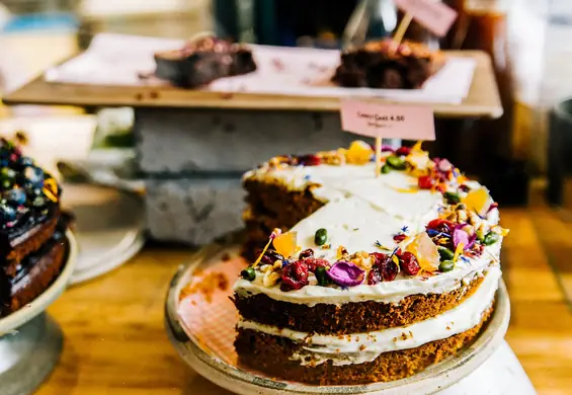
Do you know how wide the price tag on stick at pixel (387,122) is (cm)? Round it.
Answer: Roughly 8 centimeters
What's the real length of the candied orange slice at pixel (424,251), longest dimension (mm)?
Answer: Roughly 32 millimeters
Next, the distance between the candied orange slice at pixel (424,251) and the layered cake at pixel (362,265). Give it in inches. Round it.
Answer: Roughly 2 inches
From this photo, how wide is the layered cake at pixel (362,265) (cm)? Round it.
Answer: Roughly 23 centimeters
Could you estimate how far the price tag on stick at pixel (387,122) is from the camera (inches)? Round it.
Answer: Roughly 37 inches
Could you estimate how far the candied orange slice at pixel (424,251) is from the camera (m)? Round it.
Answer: Roughly 0.84 meters
